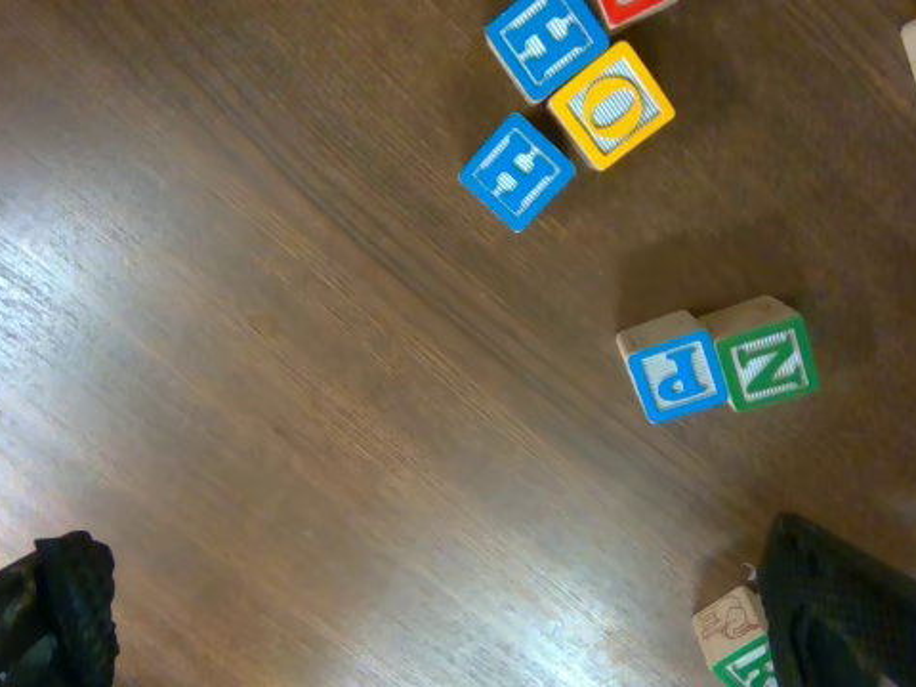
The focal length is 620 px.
Supposing the image were spun a quarter turn four times, would the yellow-faced cube at pixel <609, 105> lie to the left or right of the green-faced wooden cube at pixel <756, 331>? Answer: left
Which of the yellow-faced cube at pixel <609, 105> or the green-faced wooden cube at pixel <756, 331> would a right-to-left scan of the image pass over first? Answer: the green-faced wooden cube
If the photo were rotated 90 degrees clockwise, which would be further left: the green-faced wooden cube at pixel <756, 331> or the yellow-faced cube at pixel <609, 105>? Answer: the green-faced wooden cube
Would the blue-faced wooden letter cube at pixel <668, 352> appear on the left or right if this photo were shown mirrored? Answer: left
